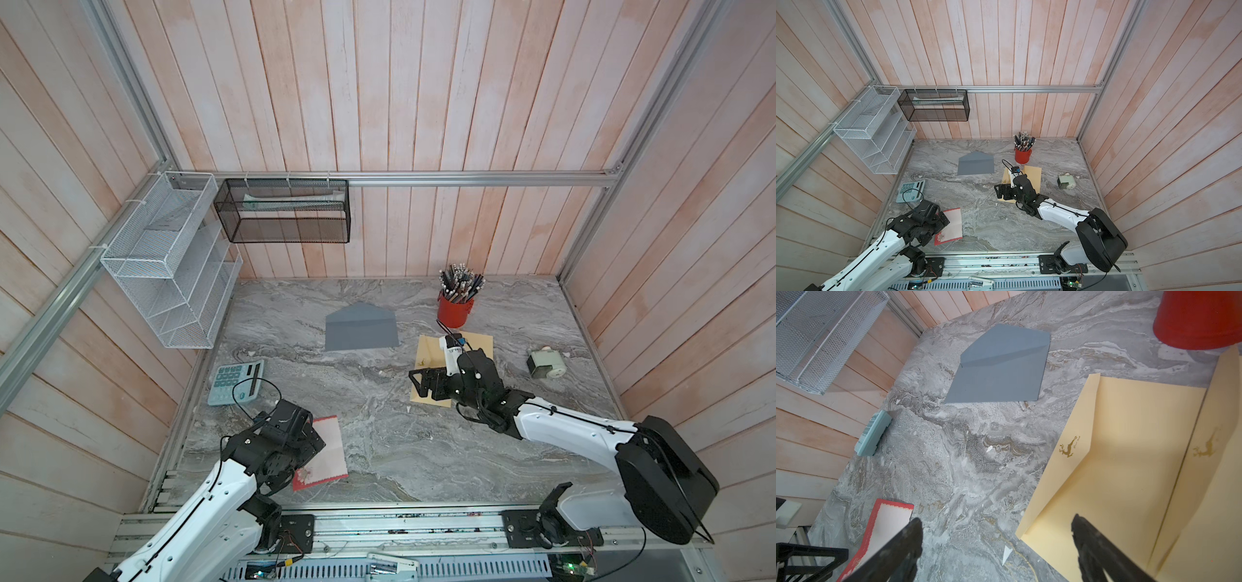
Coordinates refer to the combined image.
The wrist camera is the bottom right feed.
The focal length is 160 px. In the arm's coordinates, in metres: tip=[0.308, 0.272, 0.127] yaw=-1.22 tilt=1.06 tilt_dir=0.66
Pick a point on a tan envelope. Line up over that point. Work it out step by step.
Tan envelope: at (1129, 454)
Spot straight below the gripper: (1049, 530)
Gap right in the image ≈ 0.095 m
Gap up in the image ≈ 0.067 m
Image right, in the arm's axes = (cos(yaw), sin(yaw)) = (cos(-1.22), sin(-1.22)) = (0.344, -0.939)
Image up, in the arm's axes = (-sin(yaw), cos(yaw)) = (0.939, 0.344)
Move = gap right × image right + gap up × image up = 0.095 × (0.344, -0.939) + 0.067 × (0.939, 0.344) = (0.096, -0.066) m
Goal = tip + move = (0.308, 0.272) + (0.096, -0.066) = (0.404, 0.206) m
Length of the move = √(0.096² + (-0.066)²) = 0.116 m
Lined up before the move (within 0.02 m)? 0.116 ≥ 0.02, so no
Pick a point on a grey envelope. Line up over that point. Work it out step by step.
Grey envelope: at (1000, 371)
Spot straight below the gripper: (1049, 530)
Gap right in the image ≈ -0.059 m
Gap up in the image ≈ 0.262 m
Image right, in the arm's axes = (cos(yaw), sin(yaw)) = (cos(-1.22), sin(-1.22)) = (0.344, -0.939)
Image up, in the arm's axes = (-sin(yaw), cos(yaw)) = (0.939, 0.344)
Move = gap right × image right + gap up × image up = -0.059 × (0.344, -0.939) + 0.262 × (0.939, 0.344) = (0.226, 0.146) m
Goal = tip + move = (0.308, 0.272) + (0.226, 0.146) = (0.534, 0.418) m
Length of the move = √(0.226² + 0.146²) = 0.269 m
Lined up before the move (within 0.02 m)? 0.269 ≥ 0.02, so no
